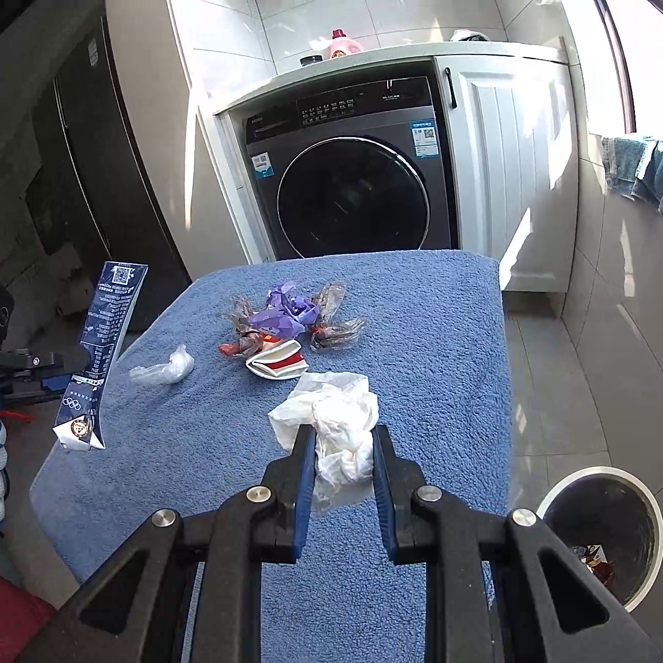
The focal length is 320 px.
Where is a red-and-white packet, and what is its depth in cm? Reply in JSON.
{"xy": [279, 365], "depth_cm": 33.3}
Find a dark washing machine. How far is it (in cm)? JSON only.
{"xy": [353, 179], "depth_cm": 80.6}
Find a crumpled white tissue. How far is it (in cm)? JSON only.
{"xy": [342, 424], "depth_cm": 11.0}
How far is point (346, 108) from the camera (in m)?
0.68
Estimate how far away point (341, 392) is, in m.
0.13
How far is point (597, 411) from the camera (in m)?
0.66
